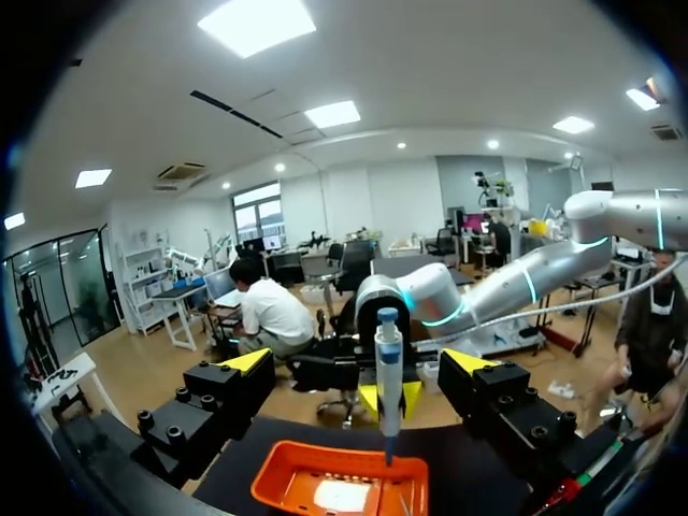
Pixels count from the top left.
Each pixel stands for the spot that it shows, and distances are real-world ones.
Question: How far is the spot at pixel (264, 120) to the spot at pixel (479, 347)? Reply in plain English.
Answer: Taking depth into account, the spot at pixel (264, 120) and the spot at pixel (479, 347) are 10.8 feet apart.

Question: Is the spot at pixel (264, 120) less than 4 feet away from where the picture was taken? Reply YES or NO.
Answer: NO

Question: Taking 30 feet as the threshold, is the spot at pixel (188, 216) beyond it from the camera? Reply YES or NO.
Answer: NO

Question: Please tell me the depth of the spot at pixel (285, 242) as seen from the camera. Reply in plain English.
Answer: Relative to the camera, the spot at pixel (285, 242) sits at a depth of 17.6 feet.

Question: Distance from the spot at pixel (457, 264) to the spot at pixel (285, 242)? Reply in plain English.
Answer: The spot at pixel (457, 264) lies at a distance from the spot at pixel (285, 242) of about 12.9 feet.

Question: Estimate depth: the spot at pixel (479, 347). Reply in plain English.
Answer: Seen from the camera, the spot at pixel (479, 347) lies at a depth of 5.5 feet.

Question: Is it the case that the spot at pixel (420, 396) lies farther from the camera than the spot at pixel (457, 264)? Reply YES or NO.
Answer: NO

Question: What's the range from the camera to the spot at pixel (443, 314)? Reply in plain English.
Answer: The estimated depth of the spot at pixel (443, 314) from the camera is 1.4 feet.

